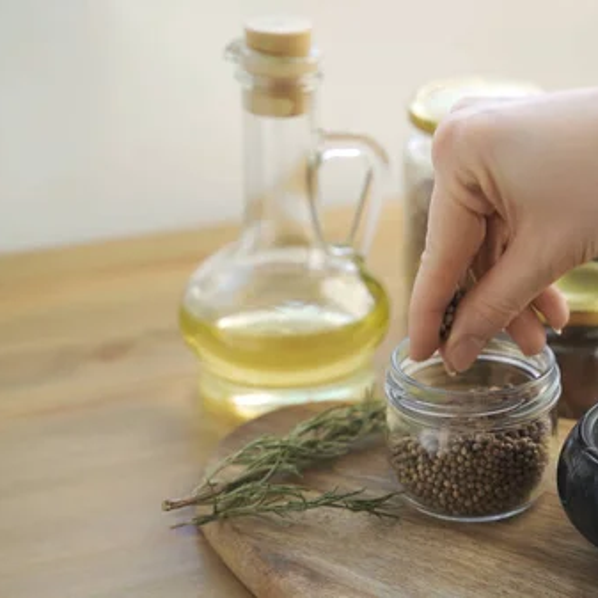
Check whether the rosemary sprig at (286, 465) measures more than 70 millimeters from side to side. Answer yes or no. no
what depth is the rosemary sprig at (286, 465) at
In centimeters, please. 99.3 centimeters
